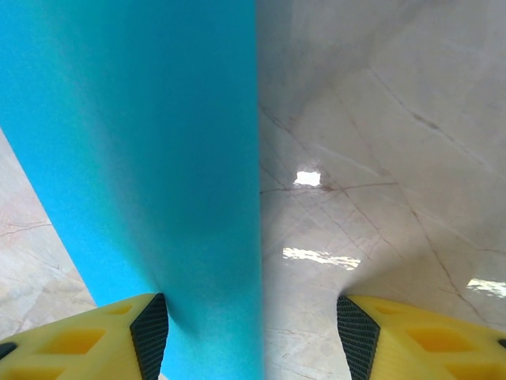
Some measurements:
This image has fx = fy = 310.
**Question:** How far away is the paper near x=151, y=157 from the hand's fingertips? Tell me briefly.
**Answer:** 5.3 cm in a straight line.

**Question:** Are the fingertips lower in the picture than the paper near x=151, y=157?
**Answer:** Yes.

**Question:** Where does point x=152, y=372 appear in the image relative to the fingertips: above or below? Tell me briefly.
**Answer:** In the image, point x=152, y=372 is below the fingertips.

